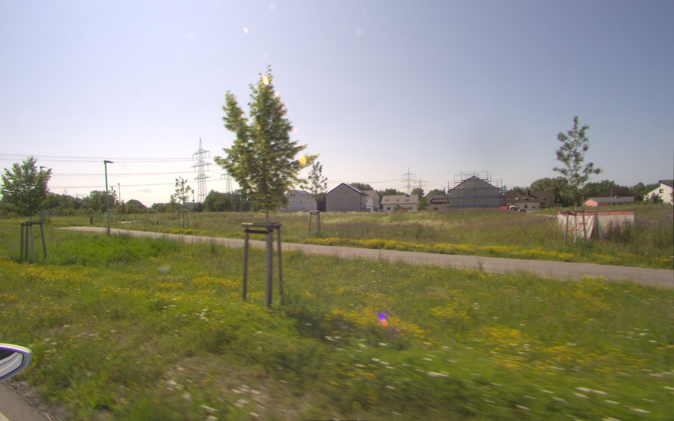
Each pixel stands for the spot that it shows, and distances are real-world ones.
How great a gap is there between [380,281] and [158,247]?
39.5 ft

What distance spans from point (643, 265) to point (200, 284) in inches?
595

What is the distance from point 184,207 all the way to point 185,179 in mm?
2439

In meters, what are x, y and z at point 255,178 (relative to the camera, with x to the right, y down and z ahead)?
(-1.44, -0.66, 6.08)

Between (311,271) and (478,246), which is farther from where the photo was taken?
(478,246)

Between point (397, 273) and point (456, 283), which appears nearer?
point (456, 283)

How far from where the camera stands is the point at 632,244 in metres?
16.5

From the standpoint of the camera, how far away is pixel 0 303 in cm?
573

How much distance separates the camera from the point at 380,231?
940 inches

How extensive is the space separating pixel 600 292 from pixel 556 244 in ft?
27.6

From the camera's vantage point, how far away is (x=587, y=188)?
594 inches

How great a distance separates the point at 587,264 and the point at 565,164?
4.44 m

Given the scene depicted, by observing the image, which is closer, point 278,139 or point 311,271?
point 278,139

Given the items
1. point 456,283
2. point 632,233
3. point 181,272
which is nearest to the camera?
point 456,283

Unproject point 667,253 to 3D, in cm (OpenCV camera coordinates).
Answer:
(1324, 143, 1383)

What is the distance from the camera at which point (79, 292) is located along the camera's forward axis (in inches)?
255

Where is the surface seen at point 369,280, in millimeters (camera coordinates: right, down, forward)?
(912, 1747, 9814)

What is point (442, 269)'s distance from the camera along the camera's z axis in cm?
1125

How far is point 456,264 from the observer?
13.0 metres

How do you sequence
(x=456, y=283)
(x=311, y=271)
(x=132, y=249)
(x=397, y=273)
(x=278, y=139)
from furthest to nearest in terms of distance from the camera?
(x=132, y=249) > (x=311, y=271) > (x=397, y=273) > (x=456, y=283) > (x=278, y=139)

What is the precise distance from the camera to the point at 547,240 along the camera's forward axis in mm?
18471

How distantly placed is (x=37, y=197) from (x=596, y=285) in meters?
19.0

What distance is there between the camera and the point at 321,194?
22727 millimetres
